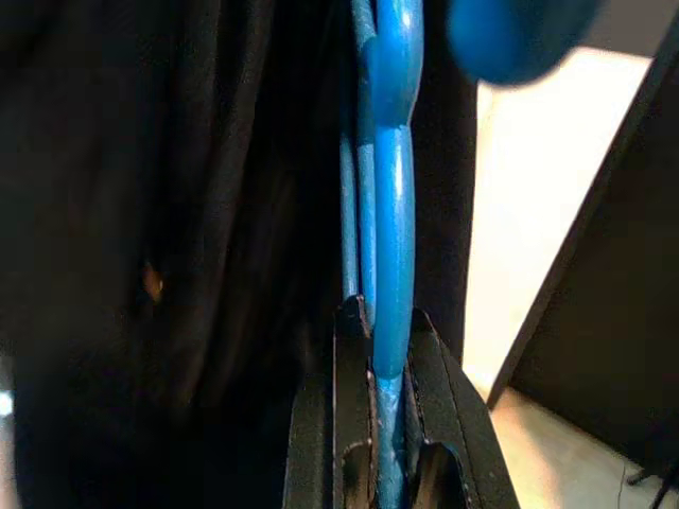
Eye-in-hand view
In this image, is pixel column 420, row 391 over 4 centimetres away from the camera? Yes or no?
Answer: Yes
I'd like to know which is nearer the camera: pixel column 585, row 146 or pixel column 318, row 435.
Answer: Pixel column 318, row 435
Camera distance of pixel column 393, row 470? I need it in cm.
Answer: 7.1 centimetres
Depth difference? pixel column 598, row 160 vs. pixel column 399, row 372. I need it in cm.
Answer: 84.5 centimetres
Give me the depth of pixel column 305, row 462. I need it in cm.
Answer: 6.6 centimetres
